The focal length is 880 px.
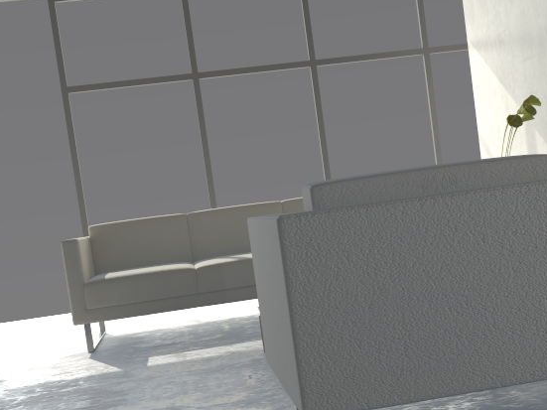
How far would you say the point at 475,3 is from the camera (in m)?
6.13

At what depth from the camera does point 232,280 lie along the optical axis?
461cm

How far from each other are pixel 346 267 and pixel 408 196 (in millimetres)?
224

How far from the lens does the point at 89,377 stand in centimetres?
375

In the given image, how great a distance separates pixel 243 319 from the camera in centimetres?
509

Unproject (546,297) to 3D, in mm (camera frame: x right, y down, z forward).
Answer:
(599, 202, 1897)

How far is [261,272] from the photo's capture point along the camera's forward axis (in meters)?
2.36

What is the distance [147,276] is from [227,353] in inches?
34.2

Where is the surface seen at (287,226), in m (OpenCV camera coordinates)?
(0.03, 0.05, 1.84)

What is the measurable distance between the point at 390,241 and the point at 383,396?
33cm

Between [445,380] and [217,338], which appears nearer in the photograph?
[445,380]

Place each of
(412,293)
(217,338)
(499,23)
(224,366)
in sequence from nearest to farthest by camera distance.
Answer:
(412,293) < (224,366) < (217,338) < (499,23)

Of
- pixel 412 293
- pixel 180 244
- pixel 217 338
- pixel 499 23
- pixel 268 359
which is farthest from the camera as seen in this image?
pixel 499 23

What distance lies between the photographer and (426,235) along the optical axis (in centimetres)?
187

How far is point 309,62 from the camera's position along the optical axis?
7.27m

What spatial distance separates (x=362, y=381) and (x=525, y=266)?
436mm

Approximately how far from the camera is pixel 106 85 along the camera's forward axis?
709 centimetres

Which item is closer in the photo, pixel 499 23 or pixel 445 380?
pixel 445 380

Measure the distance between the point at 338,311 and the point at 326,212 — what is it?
21 cm

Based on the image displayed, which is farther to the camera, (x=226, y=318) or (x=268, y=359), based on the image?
(x=226, y=318)

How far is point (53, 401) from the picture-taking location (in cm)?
332

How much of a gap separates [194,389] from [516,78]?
11.0ft

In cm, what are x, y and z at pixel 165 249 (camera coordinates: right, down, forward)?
(-63, 26, 518)
